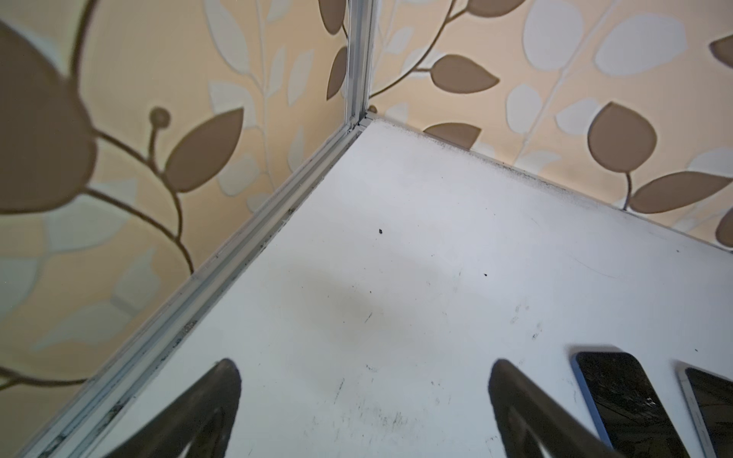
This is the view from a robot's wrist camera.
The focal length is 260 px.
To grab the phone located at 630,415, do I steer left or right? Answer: Right.
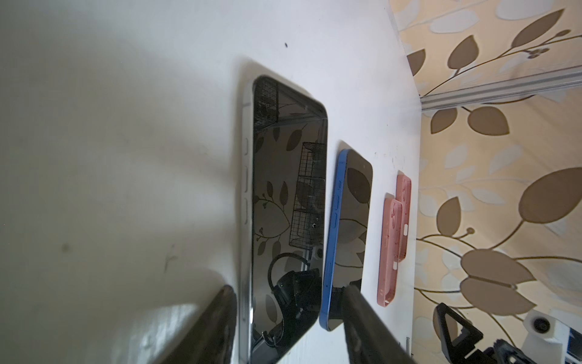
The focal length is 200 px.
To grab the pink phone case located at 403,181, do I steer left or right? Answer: Right.
